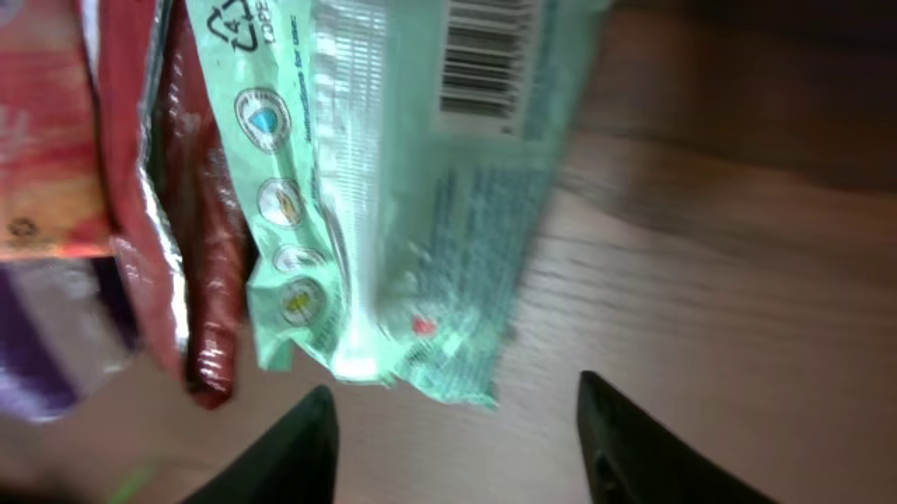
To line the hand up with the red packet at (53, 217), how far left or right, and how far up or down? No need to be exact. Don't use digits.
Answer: left by nine centimetres and up by three centimetres
